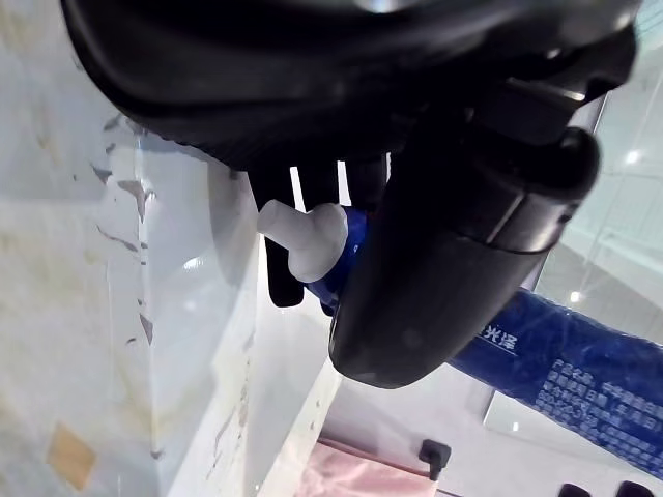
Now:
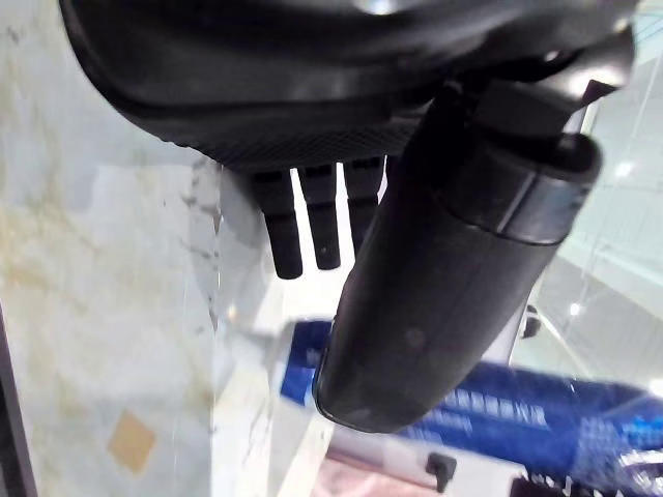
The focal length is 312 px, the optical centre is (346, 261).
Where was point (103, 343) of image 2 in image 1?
[19, 336]
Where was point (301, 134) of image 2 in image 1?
on the gripper
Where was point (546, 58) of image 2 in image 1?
on the gripper
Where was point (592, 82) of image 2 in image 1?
on the gripper
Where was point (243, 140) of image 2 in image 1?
on the gripper
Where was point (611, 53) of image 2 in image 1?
on the gripper
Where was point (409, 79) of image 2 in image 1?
on the gripper
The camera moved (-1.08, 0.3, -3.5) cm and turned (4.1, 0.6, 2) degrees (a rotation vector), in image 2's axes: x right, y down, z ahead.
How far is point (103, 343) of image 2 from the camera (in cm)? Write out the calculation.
Same point in image 1: (19, 336)
Lens distortion: small
Corrected for the turn = (19, 336) rotated by (-4.1, -0.6, -2) degrees = (8, 373)
Parallax in x = 8 - 103 = -95 px
Pixels from centre = 8 - 346 = -338 px
Depth = (focal length * move right - pixels from centre * move ahead) / parallax = (312 * (-1.08) - (-338) * (-3.5)) / (-95) = (-336.96 - 1183) / (-95) = -1519.96 / (-95) = 16.0 cm
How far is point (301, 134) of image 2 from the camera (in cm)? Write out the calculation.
Same point in image 1: it moves with the camera, so can't triangulate
Depth ~ 6.4 cm
